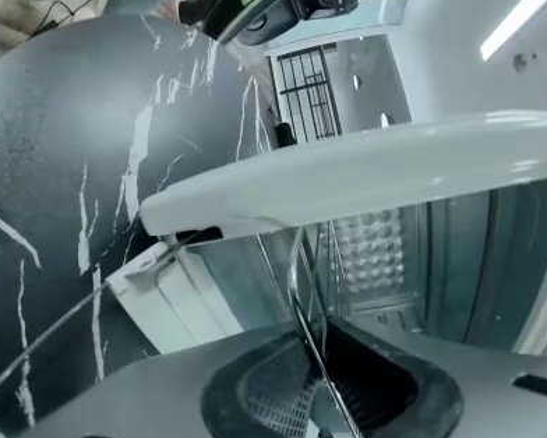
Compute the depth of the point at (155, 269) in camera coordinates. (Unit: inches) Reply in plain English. Seen from the camera, the point at (155, 269) lies at a depth of 3.7 inches.
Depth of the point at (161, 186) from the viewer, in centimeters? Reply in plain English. Along the camera's viewing axis, the point at (161, 186) is 13.9 centimeters out.
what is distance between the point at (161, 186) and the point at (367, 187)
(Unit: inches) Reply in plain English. The Euclidean distance from the point at (161, 186) to the point at (367, 187) measures 5.1 inches.
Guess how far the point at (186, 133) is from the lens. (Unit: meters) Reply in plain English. The point at (186, 133) is at a depth of 0.170 meters.
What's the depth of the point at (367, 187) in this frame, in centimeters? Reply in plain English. Along the camera's viewing axis, the point at (367, 187) is 6.8 centimeters out.
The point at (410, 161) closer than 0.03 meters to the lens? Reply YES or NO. NO
